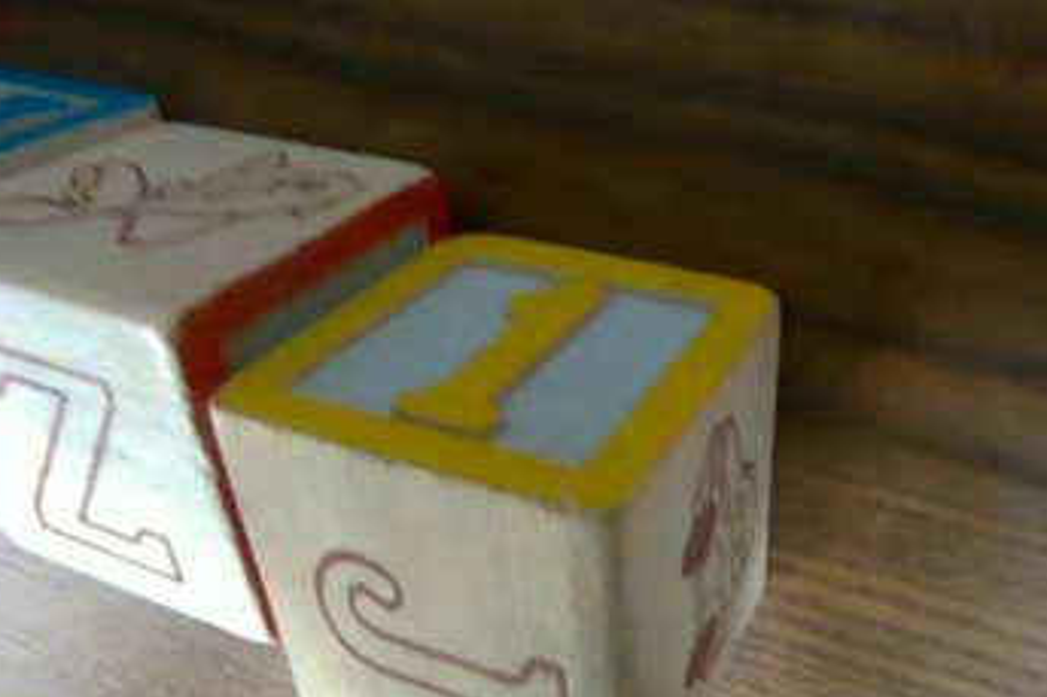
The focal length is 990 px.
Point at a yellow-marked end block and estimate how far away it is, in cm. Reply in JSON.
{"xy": [494, 439], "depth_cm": 6.2}
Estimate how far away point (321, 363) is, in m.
0.069
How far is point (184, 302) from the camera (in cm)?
6.6
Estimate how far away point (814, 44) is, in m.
0.066
